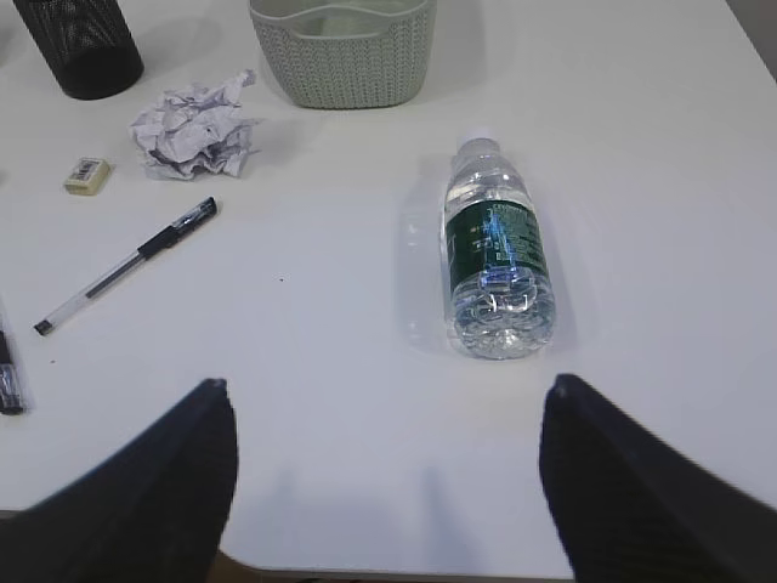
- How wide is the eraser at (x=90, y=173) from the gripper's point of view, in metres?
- About 0.026 metres
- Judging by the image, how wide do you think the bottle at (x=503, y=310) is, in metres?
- About 0.057 metres
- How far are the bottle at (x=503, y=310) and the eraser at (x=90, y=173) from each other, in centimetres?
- About 35.3 centimetres
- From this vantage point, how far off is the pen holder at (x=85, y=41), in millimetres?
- About 525 millimetres
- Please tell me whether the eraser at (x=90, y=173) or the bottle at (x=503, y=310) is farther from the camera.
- The eraser
